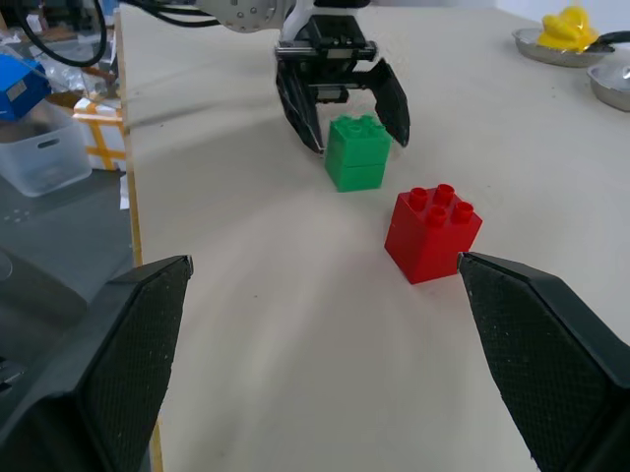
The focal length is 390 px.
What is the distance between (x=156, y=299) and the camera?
7.9cm

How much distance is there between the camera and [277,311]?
0.607ft

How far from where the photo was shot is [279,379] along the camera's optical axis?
6.26 inches

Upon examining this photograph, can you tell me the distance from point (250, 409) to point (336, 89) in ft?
0.785

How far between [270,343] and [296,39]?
0.215 metres

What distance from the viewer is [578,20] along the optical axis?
0.529 metres

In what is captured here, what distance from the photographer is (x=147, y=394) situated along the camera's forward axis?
0.237 ft

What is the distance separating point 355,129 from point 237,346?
154mm

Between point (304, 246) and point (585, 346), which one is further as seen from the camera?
point (304, 246)

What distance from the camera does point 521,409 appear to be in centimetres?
7.5

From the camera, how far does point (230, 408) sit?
149 mm

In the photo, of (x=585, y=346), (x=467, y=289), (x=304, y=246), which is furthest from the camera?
(x=304, y=246)

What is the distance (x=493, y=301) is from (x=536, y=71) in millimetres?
552

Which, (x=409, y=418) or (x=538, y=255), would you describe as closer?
(x=409, y=418)

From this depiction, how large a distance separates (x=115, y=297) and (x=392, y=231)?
16.4cm

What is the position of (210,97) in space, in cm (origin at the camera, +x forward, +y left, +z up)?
(36.6, 9.4, 12.9)

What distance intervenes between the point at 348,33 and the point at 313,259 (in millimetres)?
168

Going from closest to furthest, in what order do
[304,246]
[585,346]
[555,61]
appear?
1. [585,346]
2. [304,246]
3. [555,61]

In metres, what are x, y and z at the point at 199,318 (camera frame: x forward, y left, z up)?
(0.180, 0.051, -0.039)

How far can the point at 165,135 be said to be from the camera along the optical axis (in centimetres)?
30.7

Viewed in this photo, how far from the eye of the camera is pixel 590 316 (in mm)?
66

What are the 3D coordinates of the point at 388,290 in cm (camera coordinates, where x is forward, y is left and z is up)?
(19.9, -4.1, -2.9)
